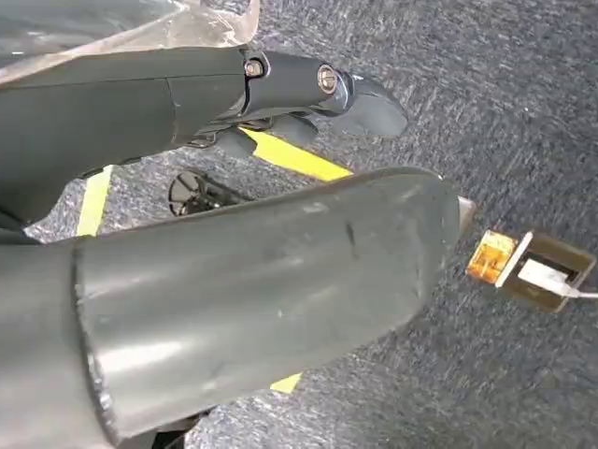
Question: Check which of the surface at (518, 120) and the surface at (462, 277) is farther from the camera.
Answer: the surface at (462, 277)

Question: Compared with the surface at (385, 37), is the surface at (291, 423) farther from the camera? Write 1 for yes and 0 for no.
Answer: 1

Question: When you look at this picture and think about how far things are from the camera, which would you say is nearer, the surface at (466, 278) or the surface at (349, 383)?
Answer: the surface at (466, 278)

Question: does the surface at (419, 109) exceed 33 centimeters in distance from the camera
Write 1 for yes and 0 for no.
Answer: 1

